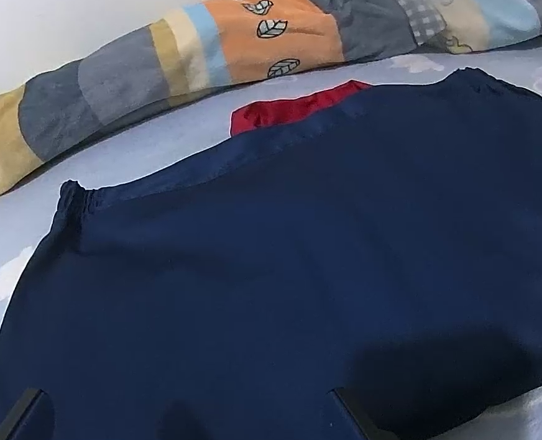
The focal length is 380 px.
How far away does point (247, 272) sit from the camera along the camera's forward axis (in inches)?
8.70

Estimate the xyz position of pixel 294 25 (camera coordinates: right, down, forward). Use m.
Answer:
(0.046, -0.274, 0.491)

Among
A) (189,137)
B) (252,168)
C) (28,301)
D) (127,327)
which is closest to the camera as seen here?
(127,327)

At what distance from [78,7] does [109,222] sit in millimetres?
829

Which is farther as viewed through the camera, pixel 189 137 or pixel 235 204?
pixel 189 137

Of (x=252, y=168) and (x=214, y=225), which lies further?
(x=252, y=168)

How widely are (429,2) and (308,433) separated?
60.4 centimetres

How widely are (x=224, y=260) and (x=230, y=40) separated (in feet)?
1.24

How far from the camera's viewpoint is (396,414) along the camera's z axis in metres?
0.14

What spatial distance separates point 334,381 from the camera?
159 millimetres

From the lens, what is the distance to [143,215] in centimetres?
29.1

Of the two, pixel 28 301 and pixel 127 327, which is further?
pixel 28 301

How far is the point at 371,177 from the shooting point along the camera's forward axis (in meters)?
0.26

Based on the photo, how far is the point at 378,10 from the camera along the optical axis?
1.617ft

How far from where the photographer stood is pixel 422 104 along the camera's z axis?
0.32m

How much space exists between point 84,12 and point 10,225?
704mm

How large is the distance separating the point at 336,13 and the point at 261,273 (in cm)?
44.7

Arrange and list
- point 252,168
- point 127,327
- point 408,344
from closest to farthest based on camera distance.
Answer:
point 408,344, point 127,327, point 252,168

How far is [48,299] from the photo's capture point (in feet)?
0.78

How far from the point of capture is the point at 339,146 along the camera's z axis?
0.969 feet

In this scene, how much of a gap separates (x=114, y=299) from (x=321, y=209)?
14.4 centimetres

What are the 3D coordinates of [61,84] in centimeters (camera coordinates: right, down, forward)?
(-28.3, -20.8, 46.2)

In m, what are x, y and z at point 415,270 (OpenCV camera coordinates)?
(0.078, 0.024, 0.192)
